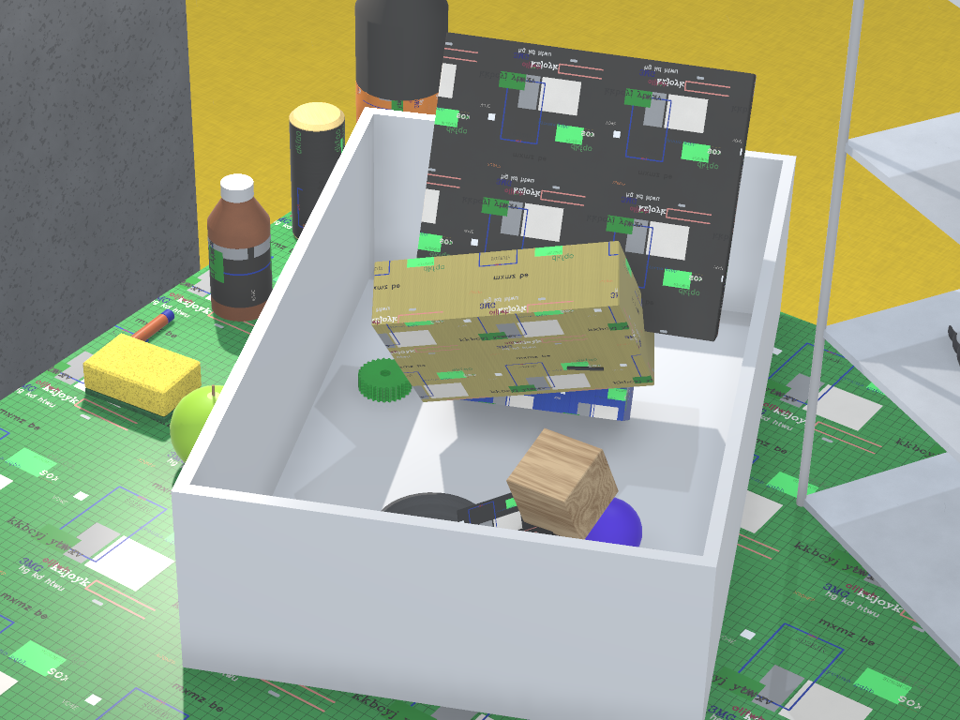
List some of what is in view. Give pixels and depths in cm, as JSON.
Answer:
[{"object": "block", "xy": [562, 485], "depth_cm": 187.7}, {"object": "sponge", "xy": [141, 377], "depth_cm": 215.8}]

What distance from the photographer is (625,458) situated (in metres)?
2.12

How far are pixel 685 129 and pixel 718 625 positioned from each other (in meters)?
0.42

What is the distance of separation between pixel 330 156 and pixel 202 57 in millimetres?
2191

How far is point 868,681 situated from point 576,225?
0.45 metres

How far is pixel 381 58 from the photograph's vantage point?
90.93 inches

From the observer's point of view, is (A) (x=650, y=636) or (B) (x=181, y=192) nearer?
(A) (x=650, y=636)

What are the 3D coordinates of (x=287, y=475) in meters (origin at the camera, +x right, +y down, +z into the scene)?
(-0.164, 0.098, 2.096)

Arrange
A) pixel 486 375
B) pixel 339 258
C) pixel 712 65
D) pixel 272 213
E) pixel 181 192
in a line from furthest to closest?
1. pixel 712 65
2. pixel 272 213
3. pixel 181 192
4. pixel 339 258
5. pixel 486 375

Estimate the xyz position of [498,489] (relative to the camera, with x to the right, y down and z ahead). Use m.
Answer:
(0.015, 0.110, 2.085)

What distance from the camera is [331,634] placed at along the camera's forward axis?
1848 millimetres

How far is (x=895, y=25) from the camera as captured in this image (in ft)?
15.22

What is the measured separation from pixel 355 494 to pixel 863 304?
1911 millimetres

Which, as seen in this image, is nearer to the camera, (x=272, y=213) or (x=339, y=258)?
(x=339, y=258)

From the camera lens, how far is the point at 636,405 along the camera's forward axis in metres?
2.19

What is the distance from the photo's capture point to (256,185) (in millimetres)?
4110

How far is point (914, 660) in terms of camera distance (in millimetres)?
1919

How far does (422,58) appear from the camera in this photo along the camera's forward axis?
2.31 metres
